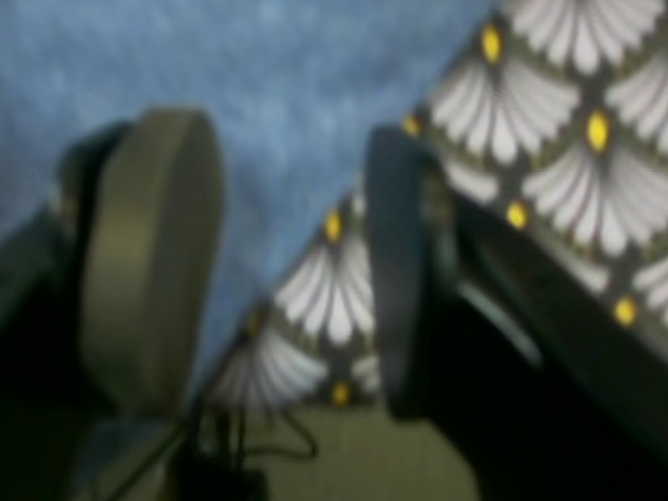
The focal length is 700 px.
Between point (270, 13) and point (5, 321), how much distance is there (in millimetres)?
102

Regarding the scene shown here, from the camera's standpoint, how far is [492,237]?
0.087 m

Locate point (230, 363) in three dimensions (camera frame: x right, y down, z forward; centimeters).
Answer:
(-2.3, 2.5, 15.4)

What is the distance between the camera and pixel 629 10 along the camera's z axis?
149mm

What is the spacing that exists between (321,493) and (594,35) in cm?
81.0

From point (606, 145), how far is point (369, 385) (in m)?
0.070

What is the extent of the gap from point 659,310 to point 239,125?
96 mm

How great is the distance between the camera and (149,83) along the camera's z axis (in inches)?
5.97

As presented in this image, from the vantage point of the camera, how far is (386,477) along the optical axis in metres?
0.872

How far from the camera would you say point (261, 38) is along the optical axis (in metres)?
0.151

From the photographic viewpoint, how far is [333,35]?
151mm

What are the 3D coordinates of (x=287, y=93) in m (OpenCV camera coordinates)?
(-0.011, -0.034, 0.151)

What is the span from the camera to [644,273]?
0.490 feet

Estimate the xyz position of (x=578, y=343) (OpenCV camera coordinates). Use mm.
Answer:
(24, 9, 71)

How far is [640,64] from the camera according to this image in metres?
0.149

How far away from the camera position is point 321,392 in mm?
153
